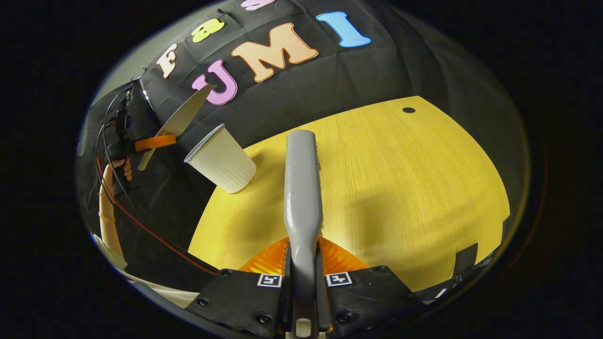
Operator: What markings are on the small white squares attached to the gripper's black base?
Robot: They have black, blocky marker patterns printed on them.
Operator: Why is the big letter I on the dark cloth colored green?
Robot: It's not green; it's blue.
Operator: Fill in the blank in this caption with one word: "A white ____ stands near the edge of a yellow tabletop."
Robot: cup
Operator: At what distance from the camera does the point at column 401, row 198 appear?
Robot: 26.4cm.
